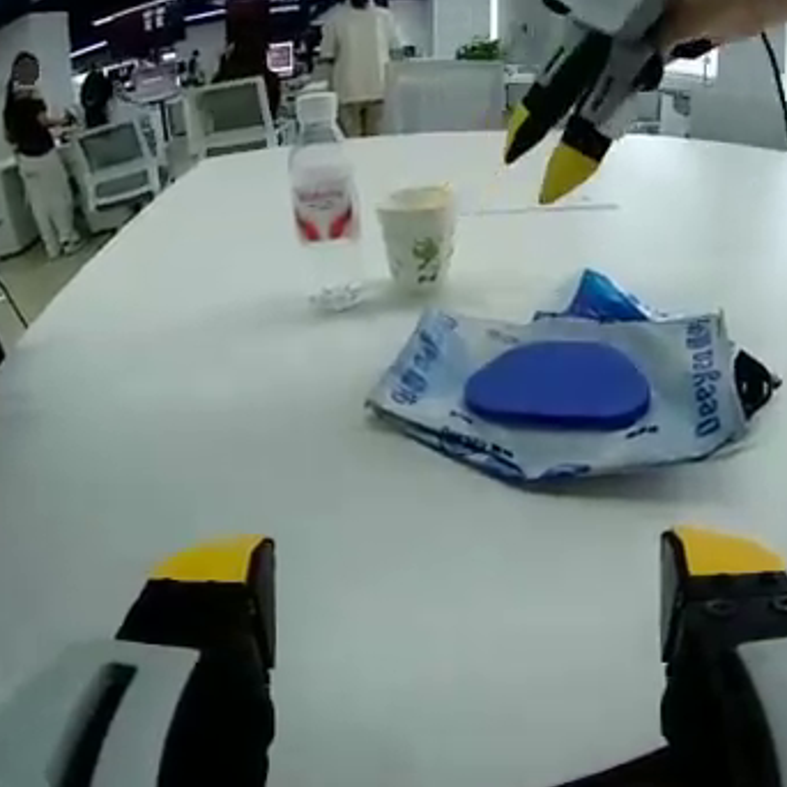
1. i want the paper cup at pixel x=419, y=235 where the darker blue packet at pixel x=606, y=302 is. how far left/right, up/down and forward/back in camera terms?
Right by 14.2 centimeters, down by 5.5 centimeters, back by 3.6 centimeters.
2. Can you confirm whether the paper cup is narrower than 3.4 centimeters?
No.
